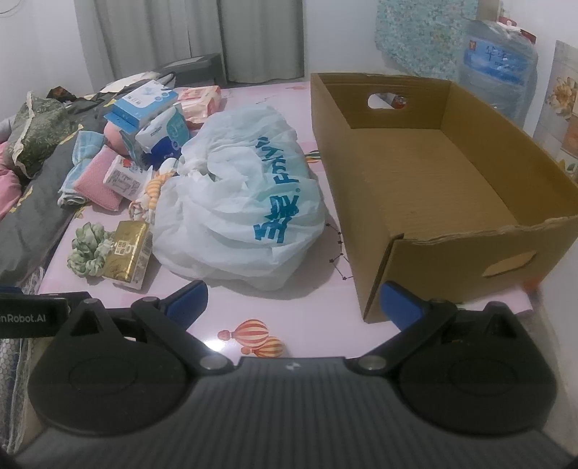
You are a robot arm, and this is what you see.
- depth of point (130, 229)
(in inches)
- 10.0 in
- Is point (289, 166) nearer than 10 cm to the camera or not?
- No
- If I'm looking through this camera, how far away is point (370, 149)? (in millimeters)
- 392 mm
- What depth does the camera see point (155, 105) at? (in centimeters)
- 36.5 cm
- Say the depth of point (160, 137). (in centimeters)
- 36.2 cm
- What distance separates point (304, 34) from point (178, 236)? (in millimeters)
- 2193 mm
